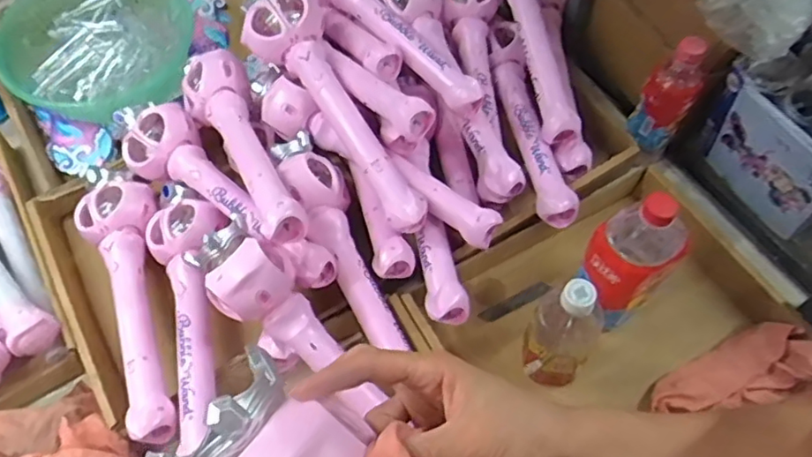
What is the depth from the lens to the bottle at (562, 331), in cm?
65.2
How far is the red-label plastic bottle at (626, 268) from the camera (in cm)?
65.4
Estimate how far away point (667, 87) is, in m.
0.731
